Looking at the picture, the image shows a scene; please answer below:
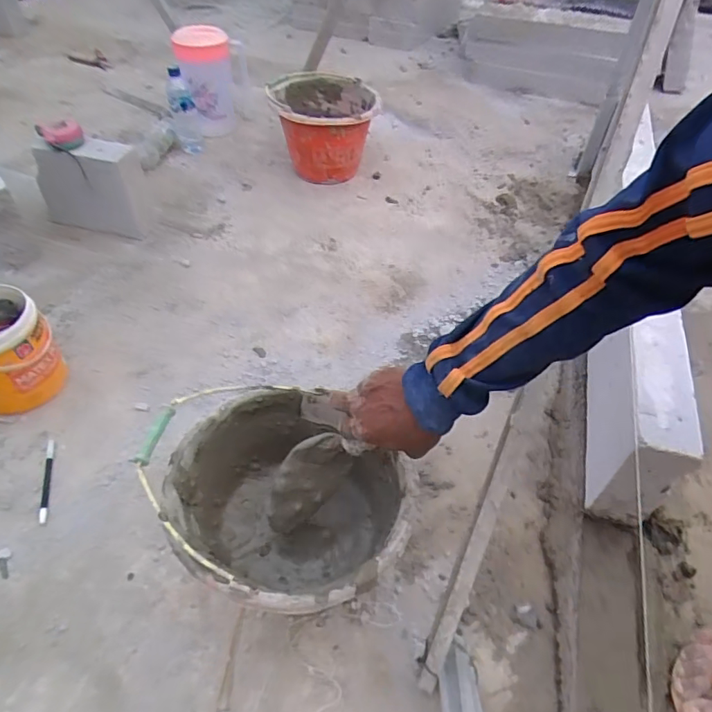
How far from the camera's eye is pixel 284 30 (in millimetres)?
2319

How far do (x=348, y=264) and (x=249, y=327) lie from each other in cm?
29.9

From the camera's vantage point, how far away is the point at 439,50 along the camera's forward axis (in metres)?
2.230

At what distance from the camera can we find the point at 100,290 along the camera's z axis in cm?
110.5

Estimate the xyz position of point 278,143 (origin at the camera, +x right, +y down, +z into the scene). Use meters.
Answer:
(-0.238, -0.656, 1.562)

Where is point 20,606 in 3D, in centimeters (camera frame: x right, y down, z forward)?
(-44.5, 33.2, 67.3)

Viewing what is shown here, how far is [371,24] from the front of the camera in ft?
7.255

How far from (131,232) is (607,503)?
1.152 m

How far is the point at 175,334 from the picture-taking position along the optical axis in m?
1.017

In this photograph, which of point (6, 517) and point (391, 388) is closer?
point (391, 388)

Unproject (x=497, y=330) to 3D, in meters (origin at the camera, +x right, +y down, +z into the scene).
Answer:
(0.113, -0.020, 0.403)

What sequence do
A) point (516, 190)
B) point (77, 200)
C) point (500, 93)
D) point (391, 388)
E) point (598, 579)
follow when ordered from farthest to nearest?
point (500, 93)
point (516, 190)
point (77, 200)
point (598, 579)
point (391, 388)

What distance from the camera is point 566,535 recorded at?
2.368 ft

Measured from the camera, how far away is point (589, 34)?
1.864 m

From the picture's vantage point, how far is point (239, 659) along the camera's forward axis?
63.2 centimetres

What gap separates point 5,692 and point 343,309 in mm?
792

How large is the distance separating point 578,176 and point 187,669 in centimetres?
155.5

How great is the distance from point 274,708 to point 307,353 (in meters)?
0.578

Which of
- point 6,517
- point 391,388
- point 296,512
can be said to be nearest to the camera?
point 391,388

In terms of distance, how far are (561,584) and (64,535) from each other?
703 mm

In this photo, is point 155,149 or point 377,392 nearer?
point 377,392

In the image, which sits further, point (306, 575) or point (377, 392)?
point (306, 575)

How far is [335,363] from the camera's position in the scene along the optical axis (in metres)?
0.980
